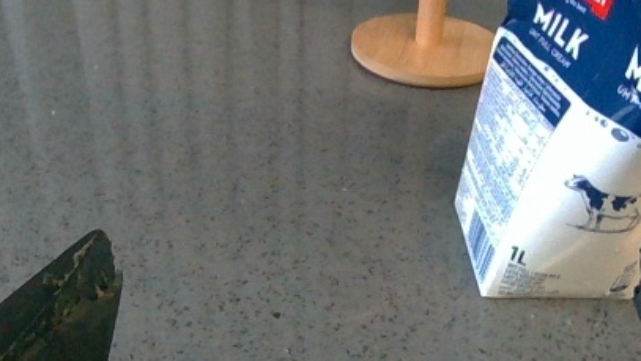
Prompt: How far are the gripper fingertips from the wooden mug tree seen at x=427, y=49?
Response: About 426mm.

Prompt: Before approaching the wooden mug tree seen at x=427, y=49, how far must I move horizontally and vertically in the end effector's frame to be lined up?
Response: 87mm right, then 147mm down.

